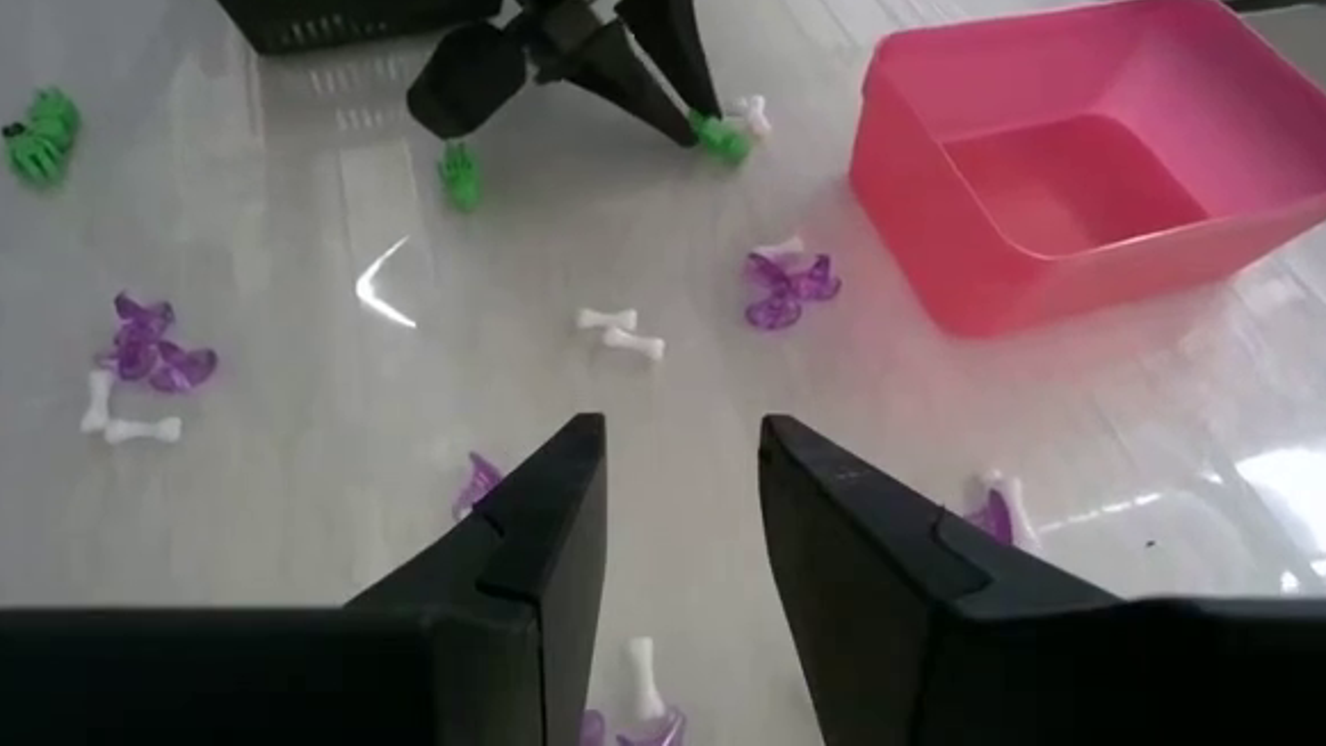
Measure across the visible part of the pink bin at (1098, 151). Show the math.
True size ≈ 13.6 cm
Edge pixels: (1072, 10), (1142, 298)
Apparent size = √((1142 − 1072)² + (298 − 10)²) = 296 px
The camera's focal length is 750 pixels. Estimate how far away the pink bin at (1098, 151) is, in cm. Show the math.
Distance = focal length × true size ÷ apparent size = 750 × 13.6 ÷ 296 = 34.5 cm
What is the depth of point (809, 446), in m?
0.09
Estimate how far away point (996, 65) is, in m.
0.34
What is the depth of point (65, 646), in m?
0.03
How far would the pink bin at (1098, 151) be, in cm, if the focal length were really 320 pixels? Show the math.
Distance = focal length × true size ÷ apparent size = 320 × 13.6 ÷ 296 = 14.7 cm
